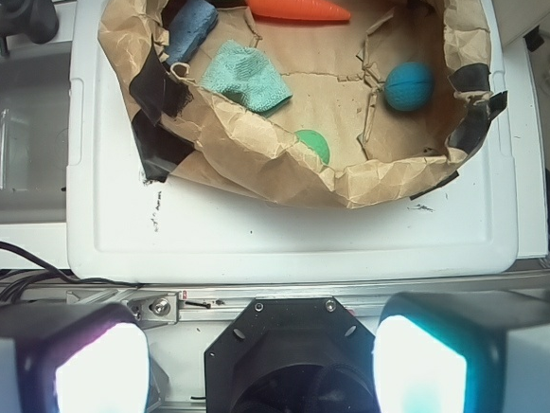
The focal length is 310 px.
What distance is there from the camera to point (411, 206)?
0.968 ft

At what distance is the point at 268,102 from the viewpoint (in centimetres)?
27.3

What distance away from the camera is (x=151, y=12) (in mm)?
198

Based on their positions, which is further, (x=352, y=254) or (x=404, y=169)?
(x=352, y=254)

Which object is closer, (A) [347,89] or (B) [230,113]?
(B) [230,113]

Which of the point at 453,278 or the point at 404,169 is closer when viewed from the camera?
the point at 404,169

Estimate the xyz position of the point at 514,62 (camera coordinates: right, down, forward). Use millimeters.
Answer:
(249, -149, 314)

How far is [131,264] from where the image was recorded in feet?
0.877

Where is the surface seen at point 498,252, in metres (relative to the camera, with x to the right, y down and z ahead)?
(0.214, 0.044, 0.298)

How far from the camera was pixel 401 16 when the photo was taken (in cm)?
29.7

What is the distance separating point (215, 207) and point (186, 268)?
0.060 metres

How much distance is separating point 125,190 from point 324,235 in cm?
18.4

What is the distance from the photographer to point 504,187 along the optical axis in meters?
0.302

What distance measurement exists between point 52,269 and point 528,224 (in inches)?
18.02

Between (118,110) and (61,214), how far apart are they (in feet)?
0.362

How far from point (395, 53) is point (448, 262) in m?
0.203

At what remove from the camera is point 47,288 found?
0.865ft

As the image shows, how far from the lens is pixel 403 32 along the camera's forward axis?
29.6cm

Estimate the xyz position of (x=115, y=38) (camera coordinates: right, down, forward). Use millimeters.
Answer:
(-102, -108, 188)

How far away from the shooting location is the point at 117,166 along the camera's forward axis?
27.2 cm

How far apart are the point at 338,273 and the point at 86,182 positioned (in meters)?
0.242
